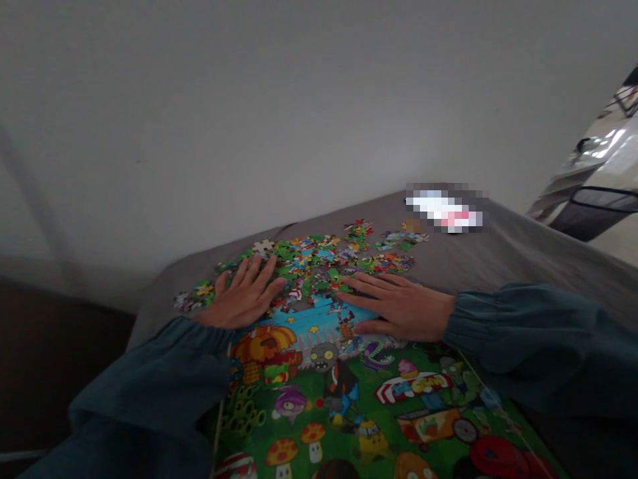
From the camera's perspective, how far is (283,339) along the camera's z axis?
0.941ft

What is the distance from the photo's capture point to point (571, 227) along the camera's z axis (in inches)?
37.57

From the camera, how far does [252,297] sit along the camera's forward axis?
1.035 ft

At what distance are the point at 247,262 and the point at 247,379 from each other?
22.3cm

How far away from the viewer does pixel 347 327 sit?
0.280 metres

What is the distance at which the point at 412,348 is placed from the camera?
0.239 m

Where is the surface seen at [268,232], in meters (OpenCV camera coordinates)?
(-0.109, -0.019, 0.480)

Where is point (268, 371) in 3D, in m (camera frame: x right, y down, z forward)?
(-0.059, 0.210, 0.259)

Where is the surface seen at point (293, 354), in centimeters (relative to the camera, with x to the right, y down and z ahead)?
(-3.1, 19.1, 26.8)

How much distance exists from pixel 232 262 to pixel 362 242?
10.11 inches

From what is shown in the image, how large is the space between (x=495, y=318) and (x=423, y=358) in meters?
0.109

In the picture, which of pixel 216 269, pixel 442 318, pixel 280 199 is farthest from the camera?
pixel 280 199

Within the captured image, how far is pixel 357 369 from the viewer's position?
0.778ft

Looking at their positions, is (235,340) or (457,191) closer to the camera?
(235,340)

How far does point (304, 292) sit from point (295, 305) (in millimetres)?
28

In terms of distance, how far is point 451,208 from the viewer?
394mm

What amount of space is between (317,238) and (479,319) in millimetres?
308

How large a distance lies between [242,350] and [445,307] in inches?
10.36

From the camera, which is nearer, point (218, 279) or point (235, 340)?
point (235, 340)

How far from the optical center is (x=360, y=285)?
1.002 ft

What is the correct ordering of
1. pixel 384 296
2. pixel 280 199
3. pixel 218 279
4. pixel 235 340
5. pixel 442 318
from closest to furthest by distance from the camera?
pixel 442 318, pixel 384 296, pixel 235 340, pixel 218 279, pixel 280 199

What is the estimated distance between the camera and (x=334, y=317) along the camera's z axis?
29.5cm

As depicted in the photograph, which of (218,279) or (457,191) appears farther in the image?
(457,191)
